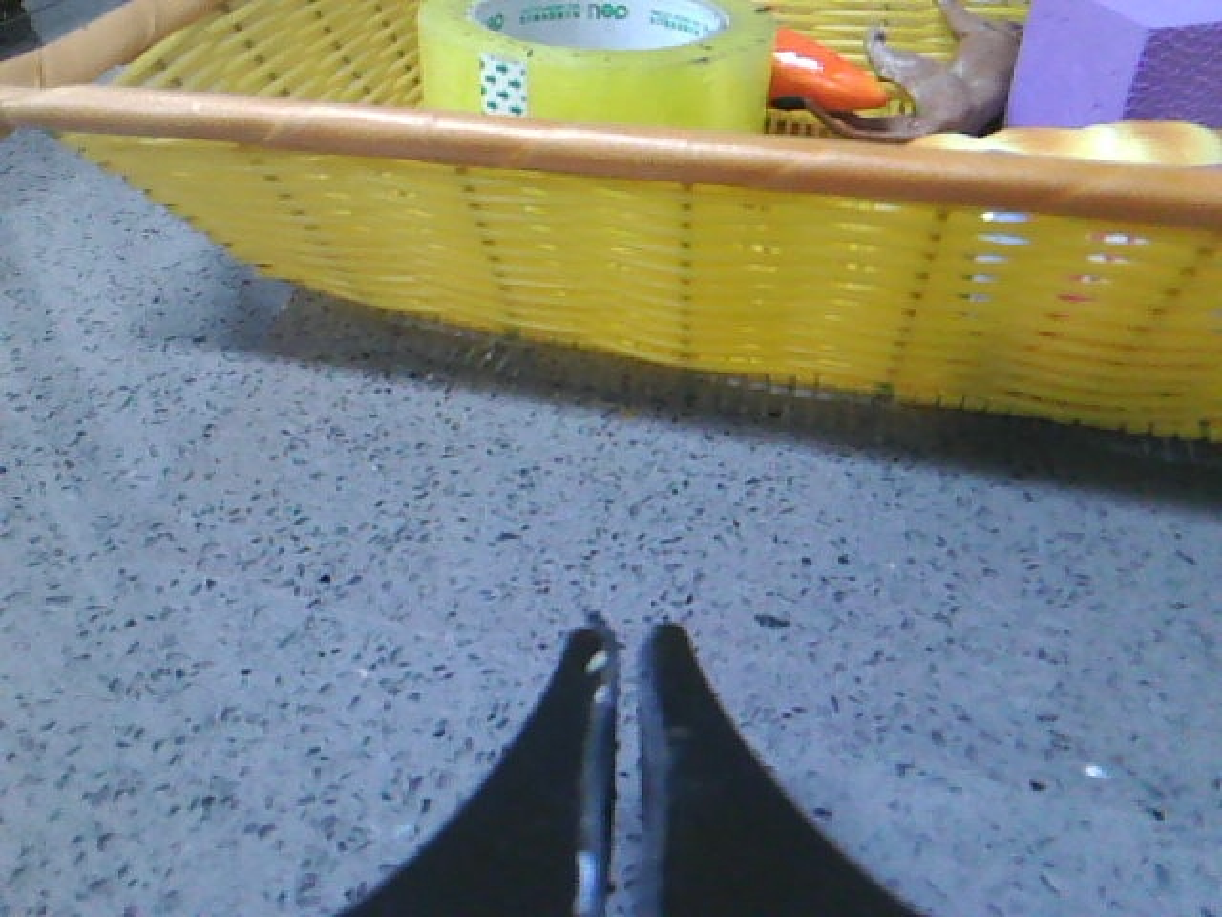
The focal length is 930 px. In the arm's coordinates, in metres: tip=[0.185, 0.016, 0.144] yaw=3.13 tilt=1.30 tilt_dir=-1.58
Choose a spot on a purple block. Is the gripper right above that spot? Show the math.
Purple block: pixel (1117, 58)
Where the gripper would land: (627, 861)
Error right in the picture ≈ 0.151 m
Error up in the picture ≈ 0.211 m
Picture right, in the arm's axes = (cos(yaw), sin(yaw)) = (cos(3.13), sin(3.13)) = (-1.000, 0.012)
Picture up, in the arm's axes = (-sin(yaw), cos(yaw)) = (-0.012, -1.000)
Move = error right · picture right + error up · picture up = 0.151 · (-1.000, 0.012) + 0.211 · (-0.012, -1.000) = (-0.154, -0.209) m
New position = tip + move = (0.185, 0.016) + (-0.154, -0.209) = (0.031, -0.193) m
Length of the move = √((-0.154)² + (-0.209)²) = 0.260 m
Lined up (within 0.02 m)? 0.260 ≥ 0.02, so no
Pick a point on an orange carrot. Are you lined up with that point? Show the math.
Orange carrot: pixel (821, 79)
Where the gripper would land: (627, 861)
Error right in the picture ≈ 0.078 m
Error up in the picture ≈ 0.271 m
Picture right, in the arm's axes = (cos(yaw), sin(yaw)) = (cos(3.13), sin(3.13)) = (-1.000, 0.012)
Picture up, in the arm's axes = (-sin(yaw), cos(yaw)) = (-0.012, -1.000)
Move = error right · picture right + error up · picture up = 0.078 · (-1.000, 0.012) + 0.271 · (-0.012, -1.000) = (-0.081, -0.270) m
New position = tip + move = (0.185, 0.016) + (-0.081, -0.270) = (0.104, -0.254) m
Length of the move = √((-0.081)² + (-0.270)²) = 0.282 m
Lined up (within 0.02 m)? 0.282 ≥ 0.02, so no
